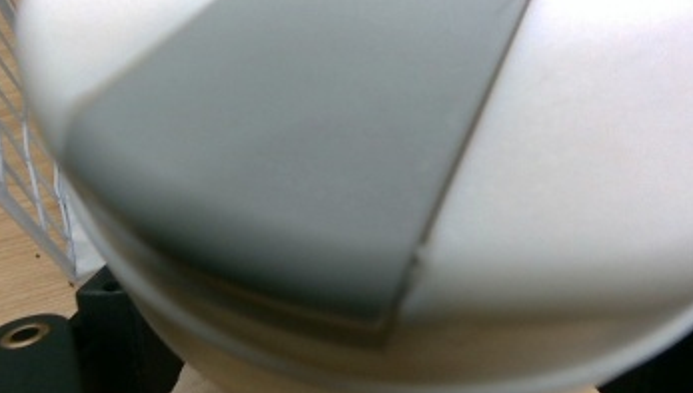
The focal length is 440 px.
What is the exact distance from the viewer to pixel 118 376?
0.07m

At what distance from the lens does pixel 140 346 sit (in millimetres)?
69

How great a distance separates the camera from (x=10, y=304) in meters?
0.17

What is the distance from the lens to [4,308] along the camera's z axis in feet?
0.55

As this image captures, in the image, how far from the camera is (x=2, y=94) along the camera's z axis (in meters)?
0.23

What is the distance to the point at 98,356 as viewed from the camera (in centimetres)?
6.8

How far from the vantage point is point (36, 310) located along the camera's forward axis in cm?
16.9

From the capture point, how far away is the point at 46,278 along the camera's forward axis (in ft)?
0.58

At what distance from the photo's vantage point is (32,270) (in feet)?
0.59
